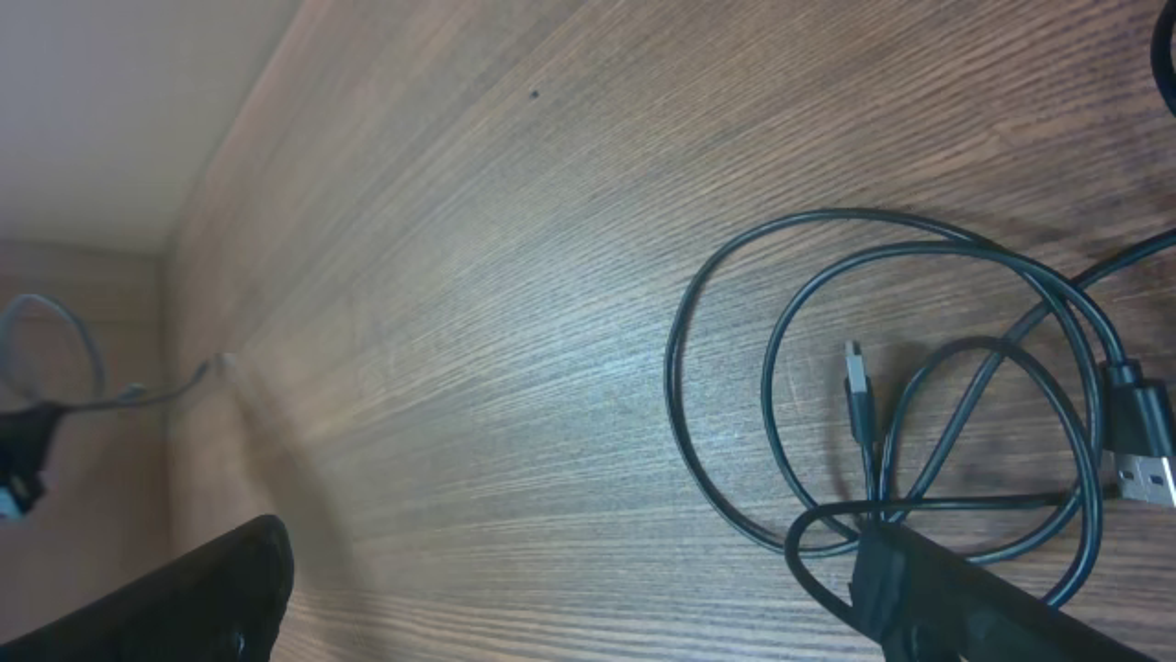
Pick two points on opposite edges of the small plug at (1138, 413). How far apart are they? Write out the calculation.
Real size ≈ 3.4 cm
Edges: (1136, 360), (1143, 500)
Size in pixels = √((1143 − 1136)² + (500 − 360)²) = 140 px
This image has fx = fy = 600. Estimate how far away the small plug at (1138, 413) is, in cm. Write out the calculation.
Depth = focal length × real size / size in pixels = 600 × 3.4 / 140 = 14.6 cm
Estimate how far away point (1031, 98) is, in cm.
16.3
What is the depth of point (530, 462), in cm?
30.6
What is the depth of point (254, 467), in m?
0.595
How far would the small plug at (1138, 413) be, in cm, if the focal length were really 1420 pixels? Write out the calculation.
Depth = focal length × real size / size in pixels = 1420 × 3.4 / 140 = 34.5 cm
